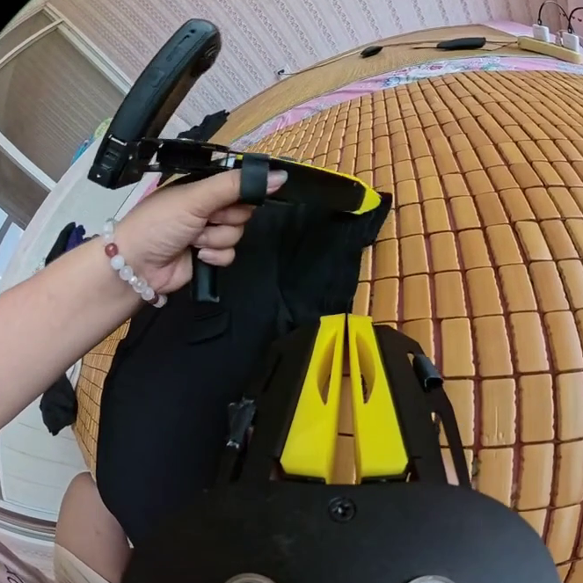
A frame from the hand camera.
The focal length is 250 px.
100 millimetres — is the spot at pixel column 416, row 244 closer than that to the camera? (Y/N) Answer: N
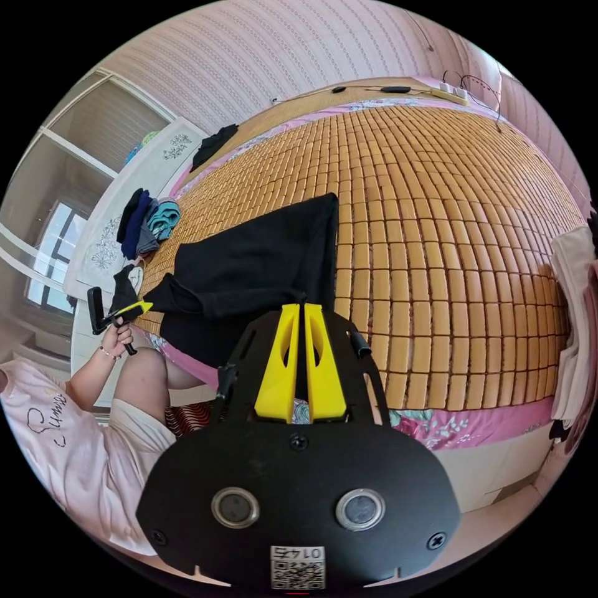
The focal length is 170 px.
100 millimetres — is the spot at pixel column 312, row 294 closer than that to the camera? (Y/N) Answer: N
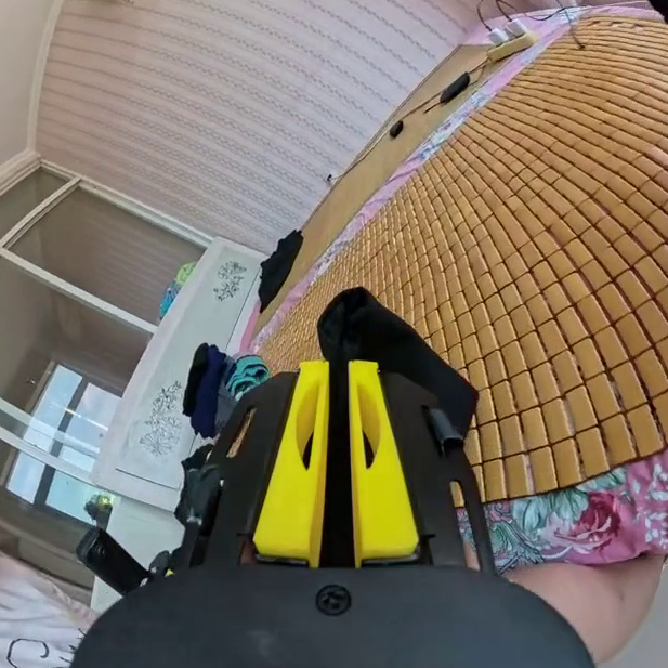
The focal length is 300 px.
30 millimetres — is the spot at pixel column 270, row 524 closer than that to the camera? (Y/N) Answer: N
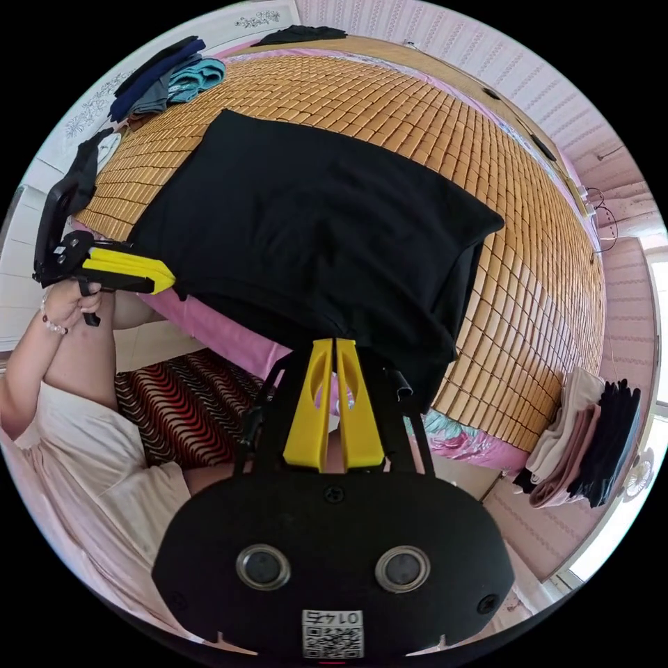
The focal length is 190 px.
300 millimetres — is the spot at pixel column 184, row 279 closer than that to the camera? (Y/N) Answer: Y
